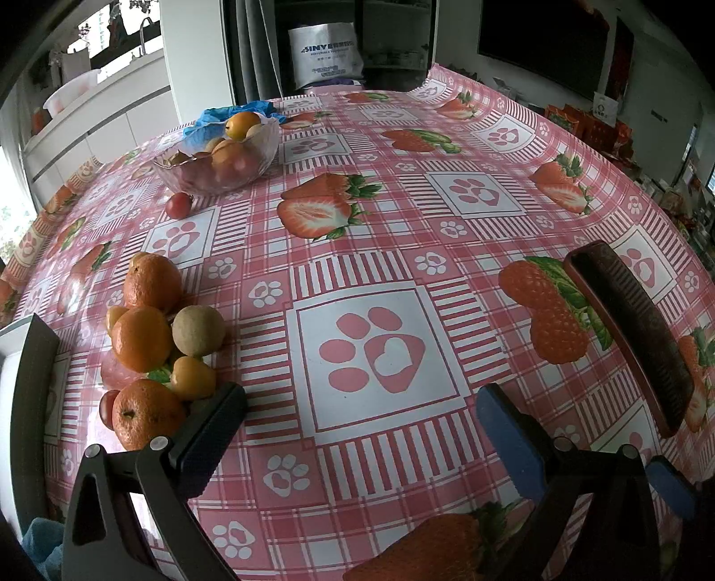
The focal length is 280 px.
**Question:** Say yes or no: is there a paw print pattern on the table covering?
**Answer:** Yes, the table covering has paw prints on it.

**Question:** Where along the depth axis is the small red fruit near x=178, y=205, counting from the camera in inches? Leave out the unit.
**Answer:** 7.2

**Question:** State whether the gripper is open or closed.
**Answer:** The gripper is open.

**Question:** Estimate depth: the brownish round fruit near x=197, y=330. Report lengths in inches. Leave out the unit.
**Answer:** 4.3

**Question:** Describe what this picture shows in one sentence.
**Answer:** A gripper's two dark jaws reach over a table with a pink and white paw-print and strawberry tablecloth, with a cluster of round fruit on the left, a clear bowl of fruit further back and a long dark object on the right.

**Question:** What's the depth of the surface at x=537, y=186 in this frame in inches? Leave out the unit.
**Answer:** 9.0

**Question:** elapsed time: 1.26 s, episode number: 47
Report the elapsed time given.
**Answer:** 1.26 s

